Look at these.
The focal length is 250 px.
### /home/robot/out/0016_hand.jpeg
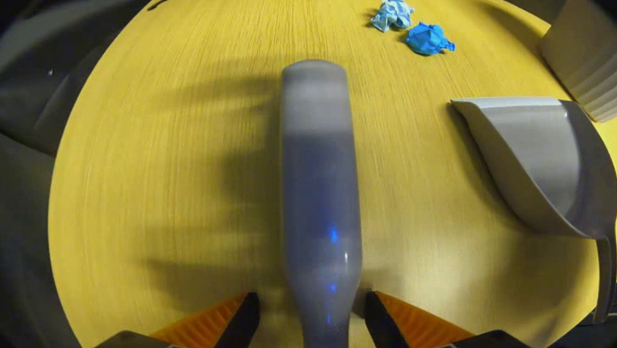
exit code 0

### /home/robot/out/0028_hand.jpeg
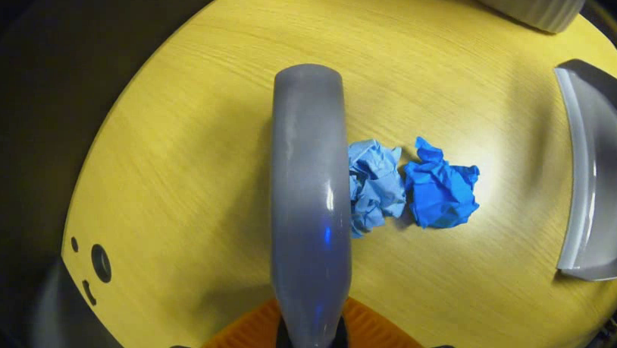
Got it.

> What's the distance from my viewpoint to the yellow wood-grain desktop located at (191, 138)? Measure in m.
0.178 m
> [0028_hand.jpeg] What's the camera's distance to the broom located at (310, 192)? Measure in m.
0.104 m
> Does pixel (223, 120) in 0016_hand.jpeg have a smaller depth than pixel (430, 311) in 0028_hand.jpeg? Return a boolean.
False
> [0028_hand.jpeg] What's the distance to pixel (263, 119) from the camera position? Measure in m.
0.167 m
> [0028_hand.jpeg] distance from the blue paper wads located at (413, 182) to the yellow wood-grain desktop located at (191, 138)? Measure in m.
0.165 m
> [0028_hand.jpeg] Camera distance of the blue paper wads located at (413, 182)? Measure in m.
0.123 m
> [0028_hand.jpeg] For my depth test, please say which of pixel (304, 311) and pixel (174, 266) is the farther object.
Pixel (174, 266)
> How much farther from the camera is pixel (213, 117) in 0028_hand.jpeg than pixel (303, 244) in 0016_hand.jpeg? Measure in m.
0.073 m
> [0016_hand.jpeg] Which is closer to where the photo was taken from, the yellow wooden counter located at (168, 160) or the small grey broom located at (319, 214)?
The small grey broom
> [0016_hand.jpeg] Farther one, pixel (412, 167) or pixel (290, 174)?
Pixel (412, 167)
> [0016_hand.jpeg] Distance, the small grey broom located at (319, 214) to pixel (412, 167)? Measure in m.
0.086 m
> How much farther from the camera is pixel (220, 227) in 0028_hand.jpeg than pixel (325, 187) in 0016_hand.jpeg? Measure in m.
0.050 m
